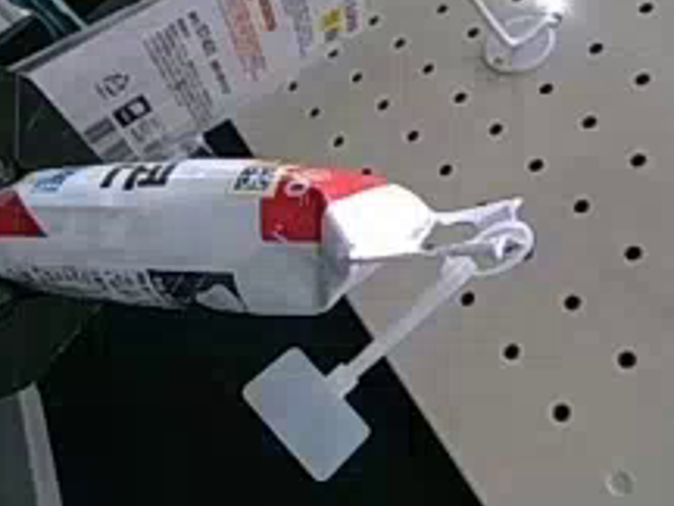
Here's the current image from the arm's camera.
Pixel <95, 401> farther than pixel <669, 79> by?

about 77 millimetres

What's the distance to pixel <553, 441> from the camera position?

about 229 millimetres

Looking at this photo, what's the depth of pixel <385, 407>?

about 274 millimetres

